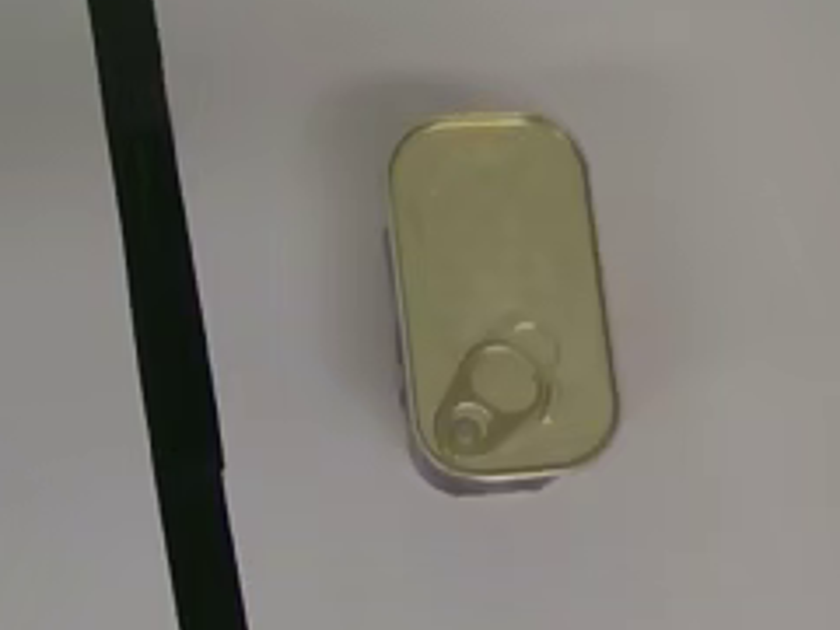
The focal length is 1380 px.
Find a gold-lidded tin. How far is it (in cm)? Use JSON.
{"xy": [491, 229], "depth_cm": 37.0}
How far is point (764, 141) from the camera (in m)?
0.442
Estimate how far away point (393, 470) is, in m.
0.401
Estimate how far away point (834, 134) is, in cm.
44.7
